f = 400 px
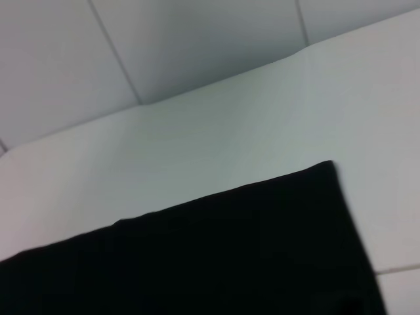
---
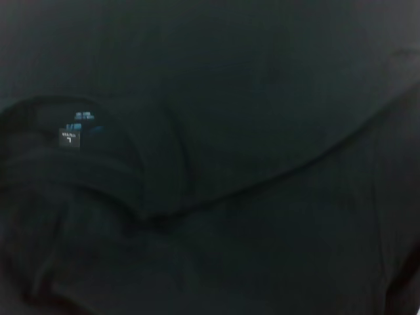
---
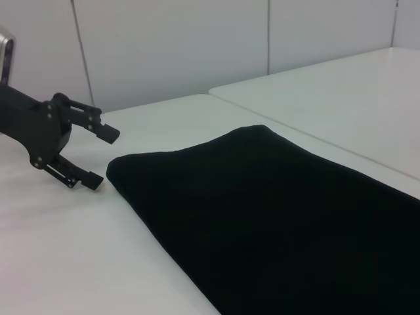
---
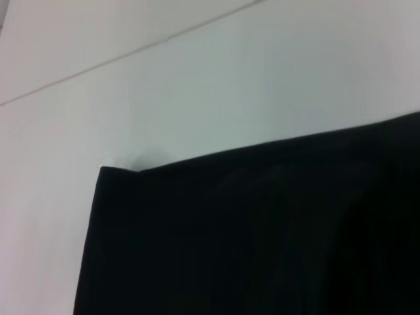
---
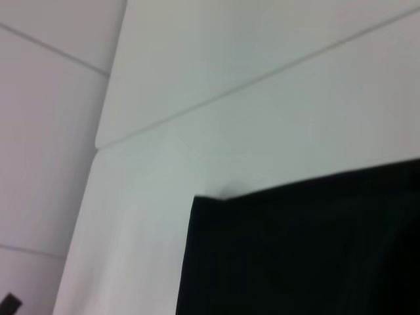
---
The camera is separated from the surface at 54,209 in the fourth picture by 443 mm.
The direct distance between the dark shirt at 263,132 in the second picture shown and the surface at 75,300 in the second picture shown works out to 172 mm.
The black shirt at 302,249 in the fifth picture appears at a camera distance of 324 mm.
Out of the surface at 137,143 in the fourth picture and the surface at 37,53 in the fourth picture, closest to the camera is the surface at 137,143 in the fourth picture.
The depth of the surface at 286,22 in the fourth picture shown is 314 mm.
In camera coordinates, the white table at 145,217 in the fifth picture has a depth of 550 mm.
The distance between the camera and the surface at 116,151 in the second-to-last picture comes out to 403 mm.
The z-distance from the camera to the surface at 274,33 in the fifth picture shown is 453 mm.
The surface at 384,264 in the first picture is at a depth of 314 mm.
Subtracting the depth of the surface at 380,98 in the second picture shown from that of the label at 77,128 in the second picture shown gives 77 mm.
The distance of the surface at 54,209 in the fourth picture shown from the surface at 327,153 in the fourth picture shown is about 317 mm.
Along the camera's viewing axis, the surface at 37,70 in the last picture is 780 mm out.
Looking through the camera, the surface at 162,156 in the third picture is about 515 mm away.
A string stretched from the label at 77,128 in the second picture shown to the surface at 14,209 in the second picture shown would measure 82 mm.
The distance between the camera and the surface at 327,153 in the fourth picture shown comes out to 256 mm.
